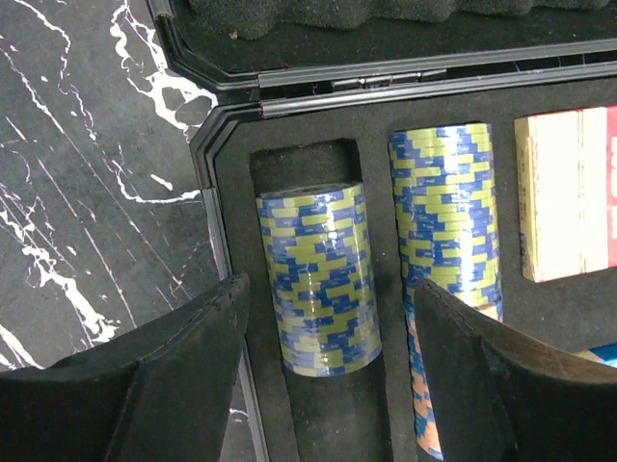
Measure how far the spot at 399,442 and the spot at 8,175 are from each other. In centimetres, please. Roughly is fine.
The distance is about 21 centimetres.
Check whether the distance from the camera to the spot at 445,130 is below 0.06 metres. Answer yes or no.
No.
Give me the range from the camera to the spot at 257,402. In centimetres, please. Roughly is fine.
That's 17 centimetres.
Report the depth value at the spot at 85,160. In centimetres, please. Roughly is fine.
The depth is 19 centimetres.
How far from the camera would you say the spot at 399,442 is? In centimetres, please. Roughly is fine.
Estimated at 17 centimetres.
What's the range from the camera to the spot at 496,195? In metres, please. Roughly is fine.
Maybe 0.16 metres.
